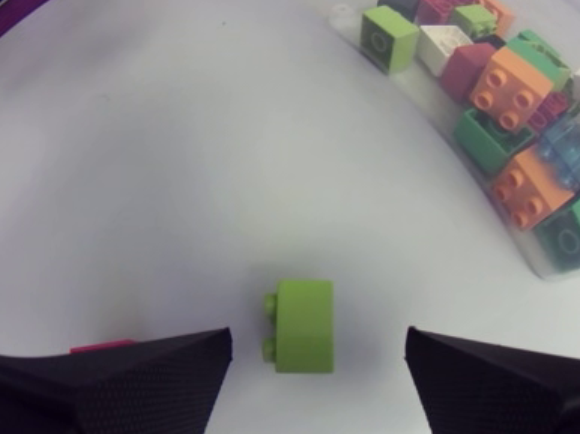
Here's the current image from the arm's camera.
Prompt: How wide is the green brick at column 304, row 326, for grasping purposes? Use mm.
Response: about 20 mm

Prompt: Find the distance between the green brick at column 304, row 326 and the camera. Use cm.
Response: about 11.0 cm

